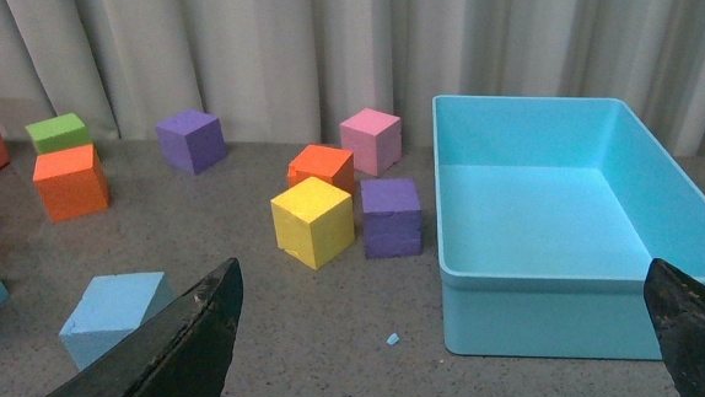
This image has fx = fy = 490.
Question: How far forward, along the gripper's axis, is the yellow foam cube at 312,212 from the tips of the jaws?
[A] 0.544 metres [B] 0.311 metres
Answer: B

Question: Say whether the yellow foam cube at 312,212 is left of the gripper.
[A] Yes [B] No
Answer: A

